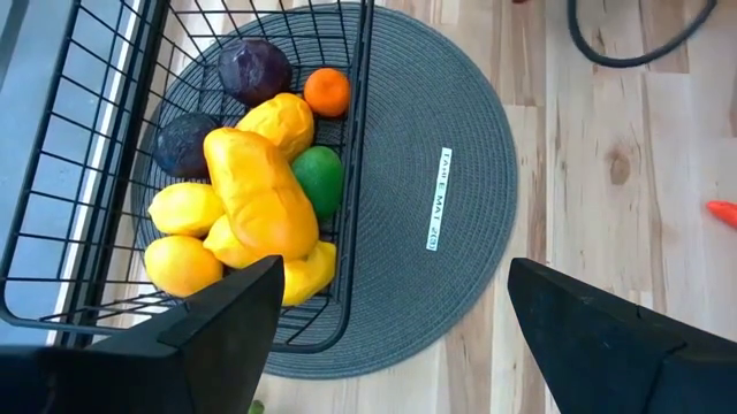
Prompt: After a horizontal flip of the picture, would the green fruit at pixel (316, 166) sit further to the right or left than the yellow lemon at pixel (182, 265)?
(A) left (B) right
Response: (A)

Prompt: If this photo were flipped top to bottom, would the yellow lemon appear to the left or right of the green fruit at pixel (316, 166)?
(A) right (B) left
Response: (B)

